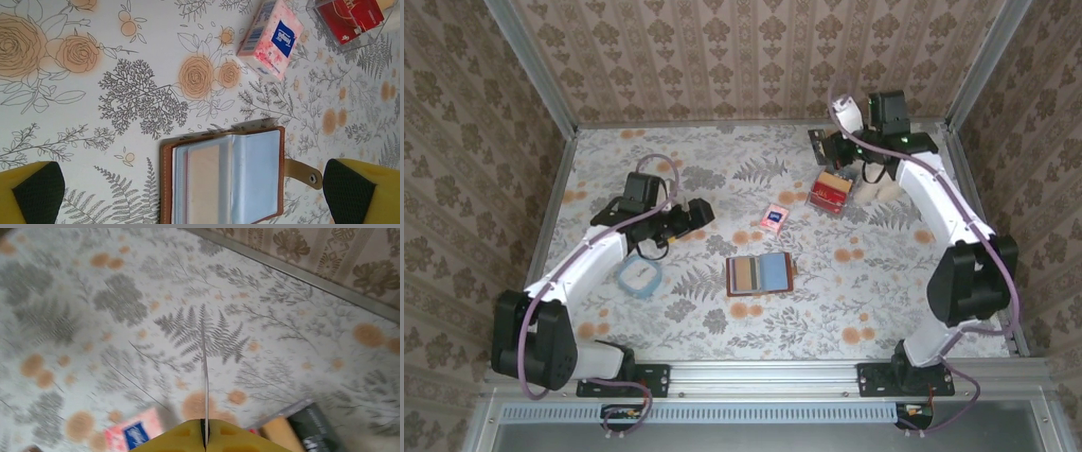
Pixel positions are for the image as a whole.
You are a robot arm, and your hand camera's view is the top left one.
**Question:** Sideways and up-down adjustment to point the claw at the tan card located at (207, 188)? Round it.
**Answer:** right 0.02 m, down 0.13 m

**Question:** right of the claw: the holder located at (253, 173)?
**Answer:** yes

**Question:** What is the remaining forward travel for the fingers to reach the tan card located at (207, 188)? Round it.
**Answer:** 0.11 m

